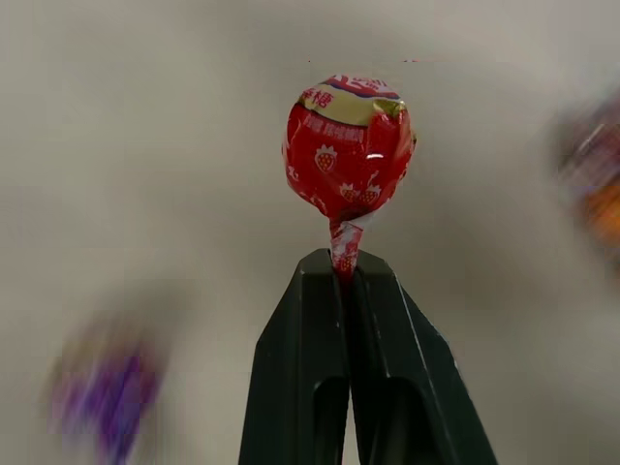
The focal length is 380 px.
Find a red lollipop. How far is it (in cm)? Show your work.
Location: (350, 138)
Opposite edges: (285, 139), (391, 195)
Apparent span = √((391 - 285)² + (195 - 139)²) = 120 px
Real span ≈ 2.4 cm
Depth = focal length · real span / apparent span = 380 · 2.4 / 120 = 7.6 cm
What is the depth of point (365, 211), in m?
0.076
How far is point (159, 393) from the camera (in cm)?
11.2
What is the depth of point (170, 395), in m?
0.113
